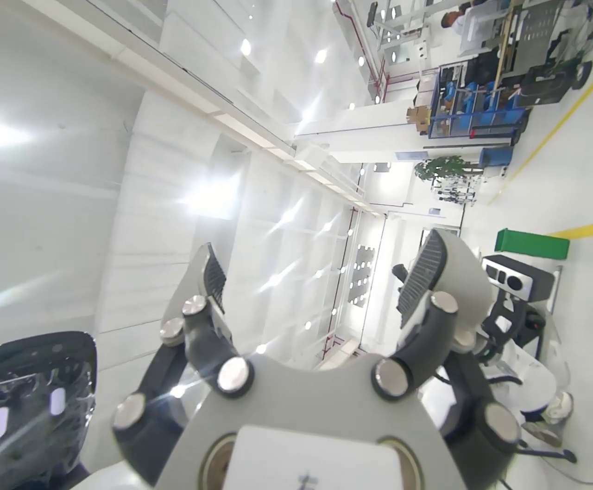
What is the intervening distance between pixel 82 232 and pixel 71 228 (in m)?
0.161

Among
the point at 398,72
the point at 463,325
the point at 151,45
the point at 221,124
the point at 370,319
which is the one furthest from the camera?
the point at 370,319

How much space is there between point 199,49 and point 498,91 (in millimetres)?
5721

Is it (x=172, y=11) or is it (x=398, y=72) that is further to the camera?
(x=398, y=72)

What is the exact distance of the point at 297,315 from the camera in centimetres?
728.4

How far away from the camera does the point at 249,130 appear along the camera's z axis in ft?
16.941

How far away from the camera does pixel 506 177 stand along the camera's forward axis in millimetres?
4053

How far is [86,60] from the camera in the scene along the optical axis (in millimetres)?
3461

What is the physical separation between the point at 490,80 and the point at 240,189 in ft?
18.366

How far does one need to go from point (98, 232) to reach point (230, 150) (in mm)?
3420

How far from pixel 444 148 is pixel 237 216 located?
17.147ft

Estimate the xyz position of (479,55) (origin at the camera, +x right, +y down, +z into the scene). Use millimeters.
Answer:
(2571, -2697, 3217)

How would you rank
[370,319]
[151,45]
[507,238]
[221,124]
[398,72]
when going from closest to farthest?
[507,238], [151,45], [221,124], [398,72], [370,319]

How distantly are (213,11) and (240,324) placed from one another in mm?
7446

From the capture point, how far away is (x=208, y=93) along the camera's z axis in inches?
171.90

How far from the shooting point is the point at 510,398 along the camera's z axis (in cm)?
29.8

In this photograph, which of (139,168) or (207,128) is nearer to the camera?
(139,168)

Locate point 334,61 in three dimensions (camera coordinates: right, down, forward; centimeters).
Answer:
(62.3, -509.6, 629.1)

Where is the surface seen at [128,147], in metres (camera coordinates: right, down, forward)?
(-3.856, -1.697, 4.289)

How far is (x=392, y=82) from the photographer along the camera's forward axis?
6.968m

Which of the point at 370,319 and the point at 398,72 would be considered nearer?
the point at 398,72

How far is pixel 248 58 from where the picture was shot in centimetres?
506.5

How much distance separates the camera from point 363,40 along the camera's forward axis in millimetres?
6230
